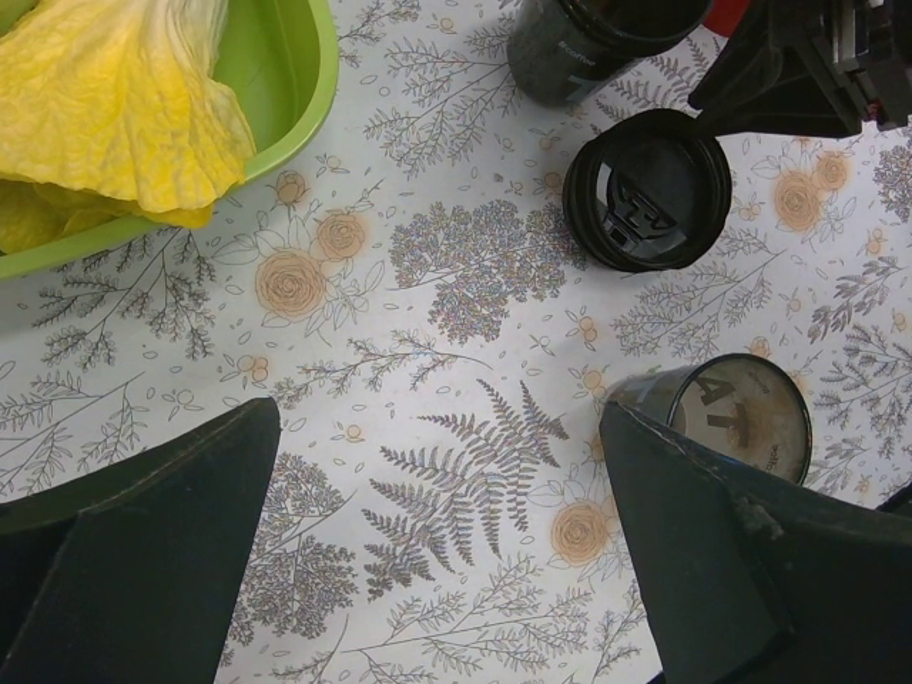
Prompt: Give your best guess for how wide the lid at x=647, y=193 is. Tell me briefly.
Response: Width-wise, the lid at x=647, y=193 comes in at 10.0 cm.

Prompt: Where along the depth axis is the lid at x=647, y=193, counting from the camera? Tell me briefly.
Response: The distance between the lens and the lid at x=647, y=193 is 33.3 cm.

